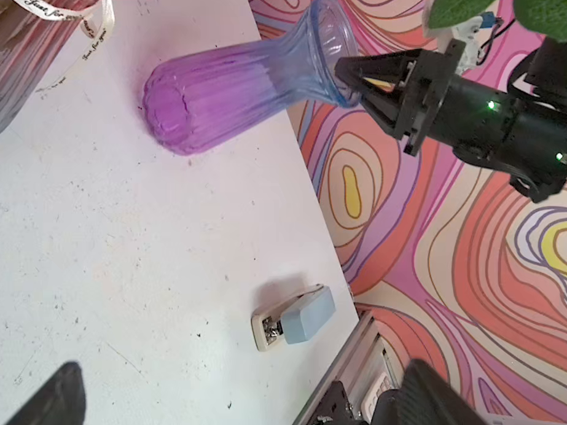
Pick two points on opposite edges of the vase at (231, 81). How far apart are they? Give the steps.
True size ≈ 23.6 cm
Edge pixels: (143, 108), (356, 44)
Apparent size = √((356 - 143)² + (108 - 44)²) = 222 px
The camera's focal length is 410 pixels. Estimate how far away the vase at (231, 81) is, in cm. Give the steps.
Depth = focal length × true size / apparent size = 410 × 23.6 / 222 = 43.6 cm
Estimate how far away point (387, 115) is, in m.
0.38
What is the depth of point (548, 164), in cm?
33.0
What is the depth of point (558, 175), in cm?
32.9
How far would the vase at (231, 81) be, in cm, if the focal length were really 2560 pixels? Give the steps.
Depth = focal length × true size / apparent size = 2560 × 23.6 / 222 = 272.1 cm
